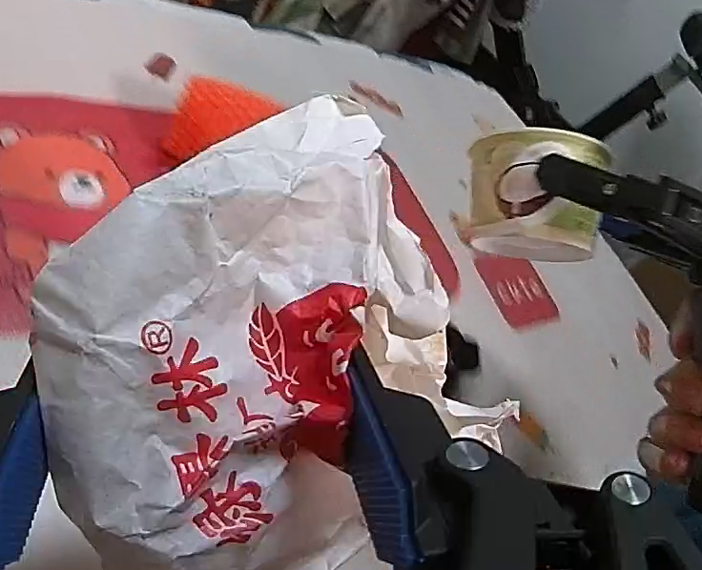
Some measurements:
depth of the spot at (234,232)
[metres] Around 0.10m.
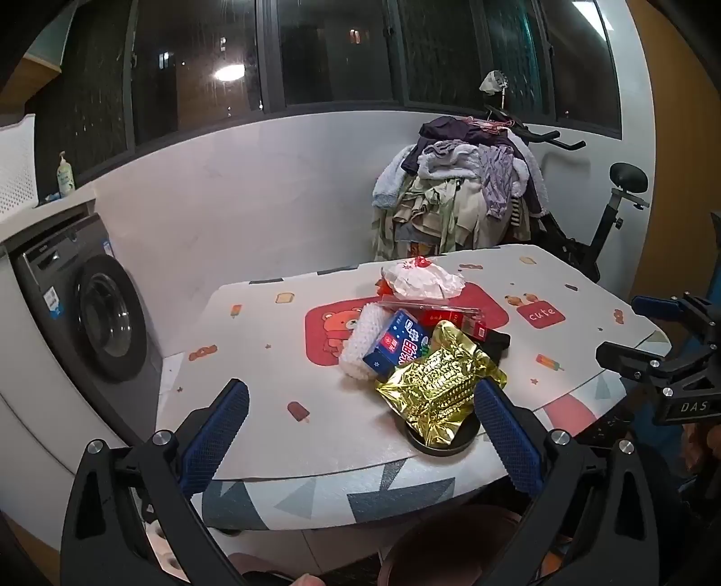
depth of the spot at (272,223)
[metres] Around 1.18m.
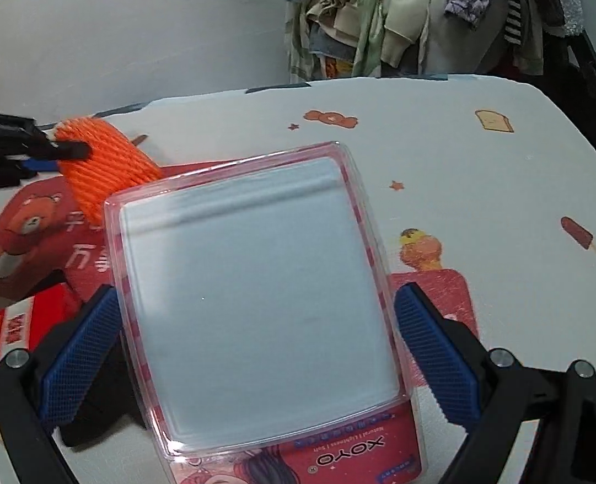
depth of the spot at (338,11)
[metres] Around 0.59m.
